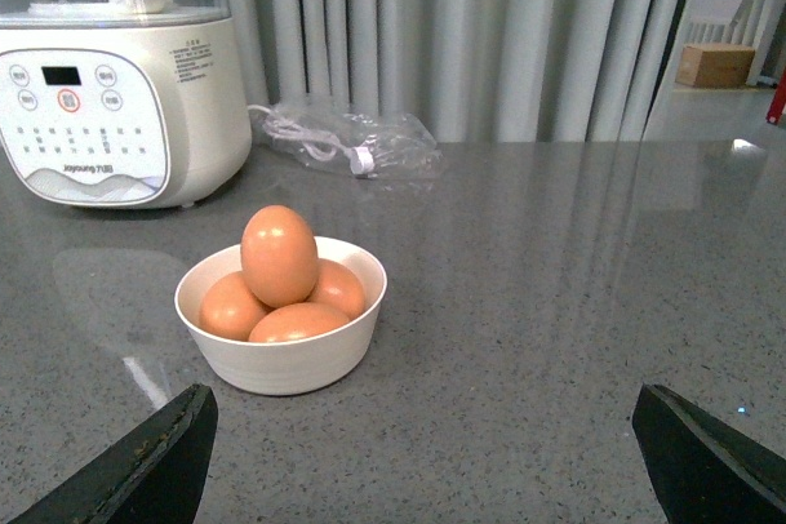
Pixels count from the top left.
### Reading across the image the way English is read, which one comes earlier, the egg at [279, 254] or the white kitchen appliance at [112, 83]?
The white kitchen appliance

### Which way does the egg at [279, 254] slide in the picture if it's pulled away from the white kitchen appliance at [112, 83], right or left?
Right

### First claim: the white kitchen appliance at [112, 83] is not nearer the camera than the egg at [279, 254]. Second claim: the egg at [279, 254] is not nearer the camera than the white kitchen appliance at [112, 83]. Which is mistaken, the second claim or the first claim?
The second claim

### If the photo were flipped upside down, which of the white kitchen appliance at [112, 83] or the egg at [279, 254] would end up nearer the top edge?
The egg

